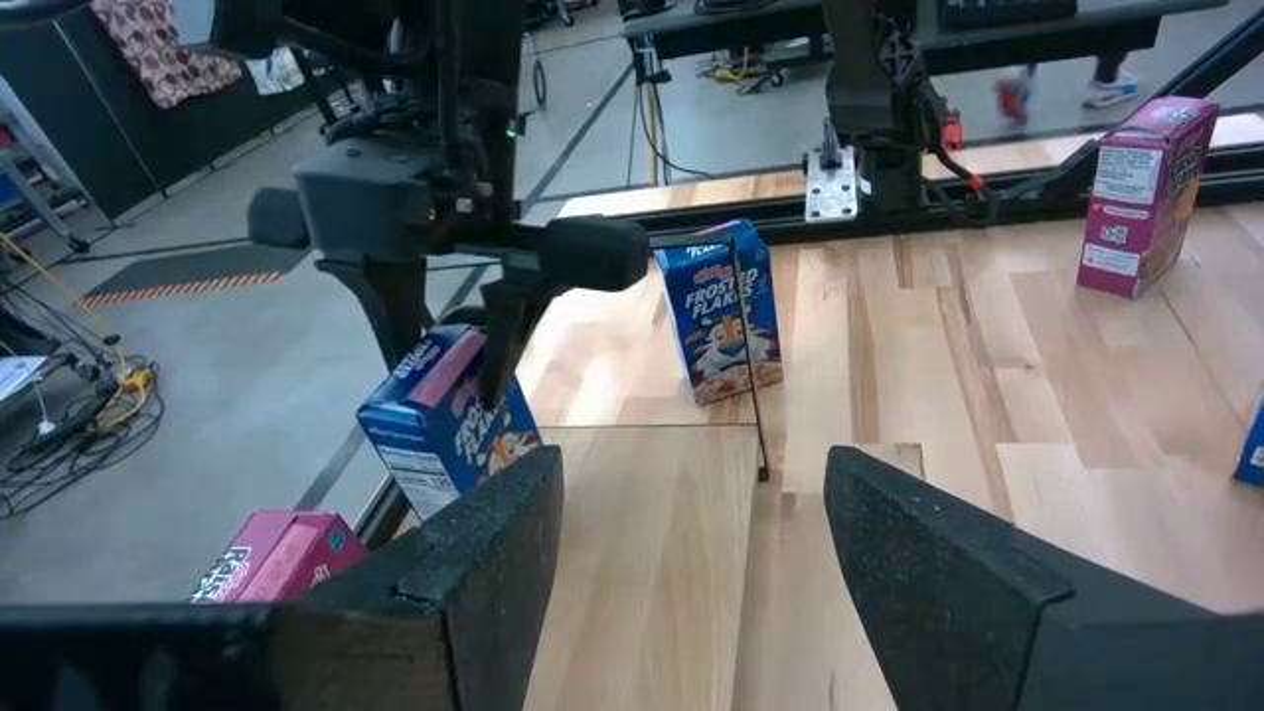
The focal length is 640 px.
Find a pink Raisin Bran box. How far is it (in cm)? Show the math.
Pixel: (1152, 155)
Edge pixels: (1118, 292), (1167, 97)
Apparent size = √((1167 - 1118)² + (292 - 97)²) = 201 px
Actual size ≈ 13.9 cm
Distance from the camera = focal length × actual size / apparent size = 640 × 13.9 / 201 = 44.3 cm
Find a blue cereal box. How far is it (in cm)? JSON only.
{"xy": [445, 441], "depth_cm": 30.6}
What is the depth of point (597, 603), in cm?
33.0
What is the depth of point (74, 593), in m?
1.77
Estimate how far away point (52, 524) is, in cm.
205.3
